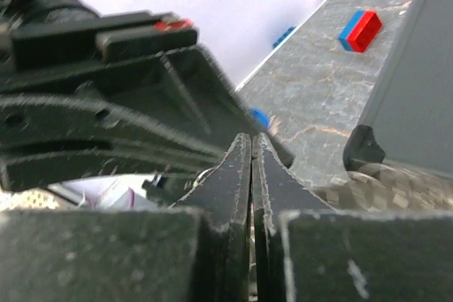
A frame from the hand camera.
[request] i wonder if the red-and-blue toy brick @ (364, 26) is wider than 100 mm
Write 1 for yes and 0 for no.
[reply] 0
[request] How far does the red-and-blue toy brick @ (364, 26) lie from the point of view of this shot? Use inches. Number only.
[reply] 24.1
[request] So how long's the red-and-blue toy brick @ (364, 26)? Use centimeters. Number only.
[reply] 7.4
